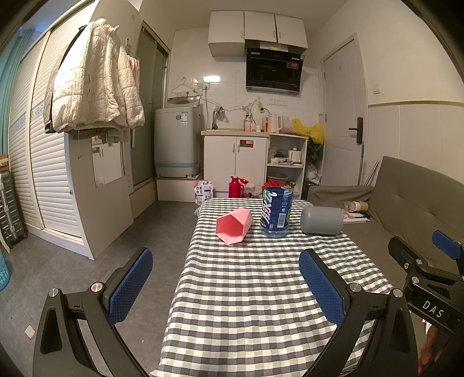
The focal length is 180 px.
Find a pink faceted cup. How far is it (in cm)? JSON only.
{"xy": [233, 226], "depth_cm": 39.5}
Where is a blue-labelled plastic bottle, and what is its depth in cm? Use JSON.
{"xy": [275, 213], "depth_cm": 38.6}
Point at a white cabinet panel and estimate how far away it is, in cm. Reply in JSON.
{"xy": [101, 188], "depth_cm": 103.6}
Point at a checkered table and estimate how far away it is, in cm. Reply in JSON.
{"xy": [246, 290], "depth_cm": 25.6}
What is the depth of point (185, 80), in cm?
203.7
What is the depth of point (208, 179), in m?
2.063
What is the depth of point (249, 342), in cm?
16.4
